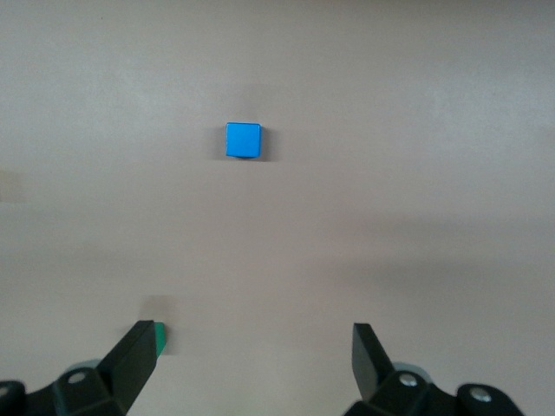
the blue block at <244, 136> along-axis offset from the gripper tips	34.4 cm.
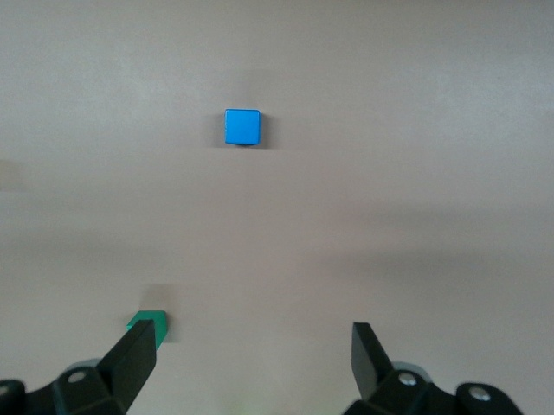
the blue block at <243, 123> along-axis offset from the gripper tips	33.7 cm.
